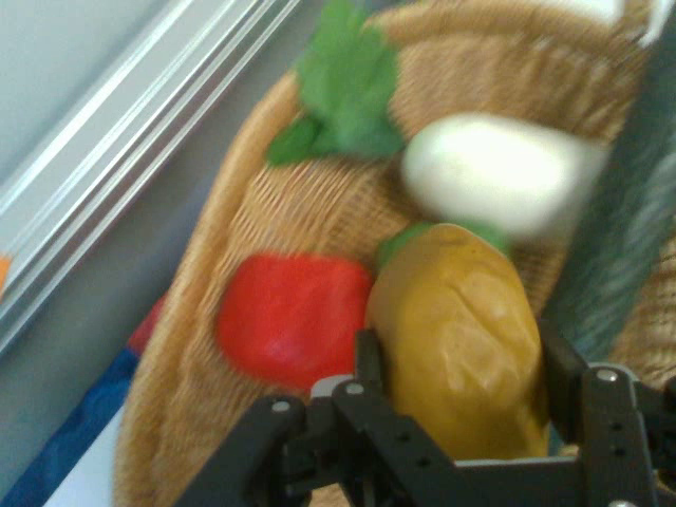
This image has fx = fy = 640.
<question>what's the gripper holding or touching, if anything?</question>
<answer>a brownish-yellow, potato-like object</answer>
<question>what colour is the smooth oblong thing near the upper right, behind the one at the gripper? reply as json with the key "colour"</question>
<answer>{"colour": "white"}</answer>
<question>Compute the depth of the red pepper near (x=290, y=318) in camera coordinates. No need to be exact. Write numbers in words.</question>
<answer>two hundred ninety-one millimetres</answer>
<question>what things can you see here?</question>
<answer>a wicker basket holding a red item, a white item, a brownish-yellow item and some green leafy pieces, with a black gripper in front.</answer>
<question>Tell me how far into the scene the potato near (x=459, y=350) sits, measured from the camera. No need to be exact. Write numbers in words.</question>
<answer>one hundred sixty millimetres</answer>
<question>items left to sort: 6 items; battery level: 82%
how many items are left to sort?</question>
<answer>there are 6 items left to sort.</answer>
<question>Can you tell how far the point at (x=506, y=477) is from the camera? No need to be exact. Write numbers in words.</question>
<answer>one hundred nine millimetres</answer>
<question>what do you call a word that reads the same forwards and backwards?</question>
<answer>a word that reads the same both ways is called a palindrome.</answer>
